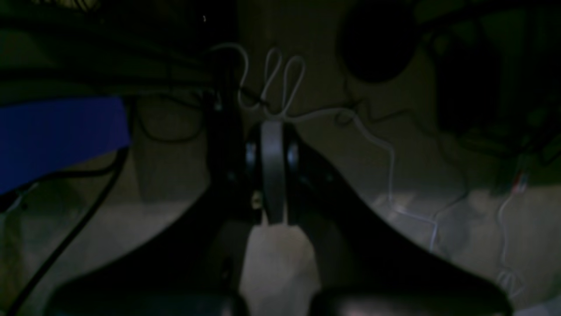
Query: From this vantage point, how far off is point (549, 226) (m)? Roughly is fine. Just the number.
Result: 0.63
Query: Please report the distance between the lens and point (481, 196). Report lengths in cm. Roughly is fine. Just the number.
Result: 57
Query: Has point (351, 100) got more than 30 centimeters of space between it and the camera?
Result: Yep
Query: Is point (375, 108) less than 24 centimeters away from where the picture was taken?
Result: Nope
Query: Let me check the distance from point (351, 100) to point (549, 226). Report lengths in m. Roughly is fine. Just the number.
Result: 0.67
